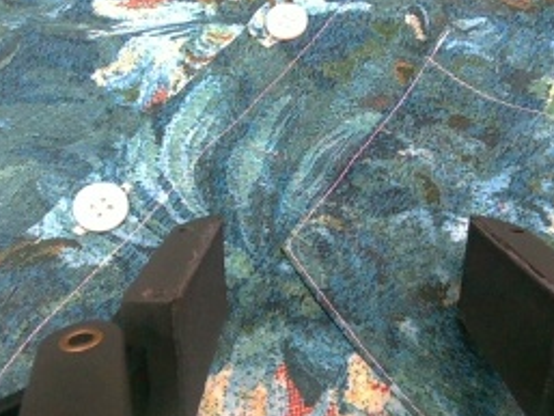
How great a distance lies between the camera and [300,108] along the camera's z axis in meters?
0.145

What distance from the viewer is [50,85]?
162mm

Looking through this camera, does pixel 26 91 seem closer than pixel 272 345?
No

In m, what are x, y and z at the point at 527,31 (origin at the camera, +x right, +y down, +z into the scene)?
(0.085, -0.060, 0.157)

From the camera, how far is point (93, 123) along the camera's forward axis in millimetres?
153

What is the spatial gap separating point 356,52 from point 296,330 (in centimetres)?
9.3

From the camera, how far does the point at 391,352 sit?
0.113 m

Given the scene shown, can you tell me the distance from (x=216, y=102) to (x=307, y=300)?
71 millimetres

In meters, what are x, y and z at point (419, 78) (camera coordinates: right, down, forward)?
(0.046, -0.041, 0.150)

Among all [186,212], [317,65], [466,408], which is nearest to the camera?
[466,408]

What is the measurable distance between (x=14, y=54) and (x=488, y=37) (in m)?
0.164

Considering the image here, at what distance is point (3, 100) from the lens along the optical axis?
16.2 centimetres

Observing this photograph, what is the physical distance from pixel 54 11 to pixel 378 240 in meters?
0.144

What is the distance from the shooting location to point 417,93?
5.79 inches

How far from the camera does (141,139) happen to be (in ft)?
0.479

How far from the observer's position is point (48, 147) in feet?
0.494

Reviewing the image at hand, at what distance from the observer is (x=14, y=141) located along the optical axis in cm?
15.4

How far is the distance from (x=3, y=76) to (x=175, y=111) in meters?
0.065

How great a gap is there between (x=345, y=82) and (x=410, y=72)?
0.86 inches

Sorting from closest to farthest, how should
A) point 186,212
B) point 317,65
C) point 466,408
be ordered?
point 466,408
point 186,212
point 317,65

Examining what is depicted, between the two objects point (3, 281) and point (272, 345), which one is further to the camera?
point (3, 281)

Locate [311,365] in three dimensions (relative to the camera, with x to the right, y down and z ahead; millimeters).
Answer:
(9, 40, 116)

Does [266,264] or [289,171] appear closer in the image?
[266,264]
